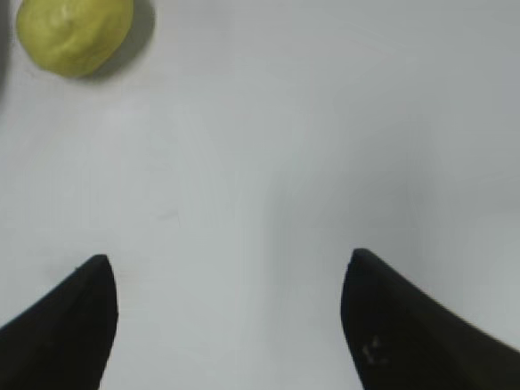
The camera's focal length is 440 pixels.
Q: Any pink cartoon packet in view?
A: No
